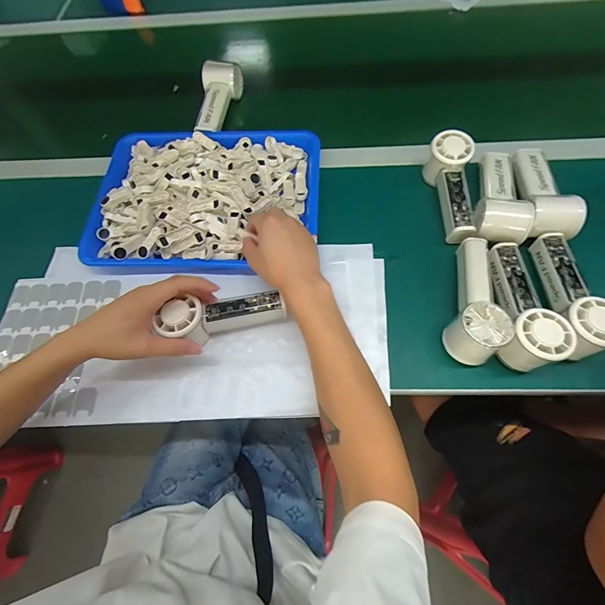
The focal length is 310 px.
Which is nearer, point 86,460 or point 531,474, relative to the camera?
point 531,474

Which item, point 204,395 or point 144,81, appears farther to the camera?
point 144,81

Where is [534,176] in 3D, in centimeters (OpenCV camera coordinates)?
(32.2, -17.6, 43.8)

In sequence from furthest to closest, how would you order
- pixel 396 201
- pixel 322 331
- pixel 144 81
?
pixel 144 81, pixel 396 201, pixel 322 331

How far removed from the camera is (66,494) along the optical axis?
104.4 cm

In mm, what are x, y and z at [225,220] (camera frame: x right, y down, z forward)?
(-111, -118, 452)

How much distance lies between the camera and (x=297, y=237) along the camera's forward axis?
14.05 inches

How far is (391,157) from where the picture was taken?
51.2 centimetres

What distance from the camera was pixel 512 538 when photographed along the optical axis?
1.503 ft

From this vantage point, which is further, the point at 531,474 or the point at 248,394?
the point at 531,474

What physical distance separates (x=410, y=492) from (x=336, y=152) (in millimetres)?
474

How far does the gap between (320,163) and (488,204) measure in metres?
0.246

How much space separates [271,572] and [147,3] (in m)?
1.193

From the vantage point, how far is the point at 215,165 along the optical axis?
48.3cm

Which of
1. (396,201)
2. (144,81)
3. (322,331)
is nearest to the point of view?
(322,331)

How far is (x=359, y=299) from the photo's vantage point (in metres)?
0.416

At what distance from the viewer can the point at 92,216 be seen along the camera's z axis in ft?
1.556

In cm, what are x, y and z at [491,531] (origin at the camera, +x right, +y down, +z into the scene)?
(29.1, 35.3, 48.4)

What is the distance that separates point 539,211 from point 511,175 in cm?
7.9

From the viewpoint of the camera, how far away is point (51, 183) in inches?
22.42

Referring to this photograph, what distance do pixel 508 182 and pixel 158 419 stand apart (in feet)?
1.814

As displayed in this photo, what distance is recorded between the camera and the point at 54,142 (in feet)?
2.897

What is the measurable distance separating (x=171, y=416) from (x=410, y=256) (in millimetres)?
372
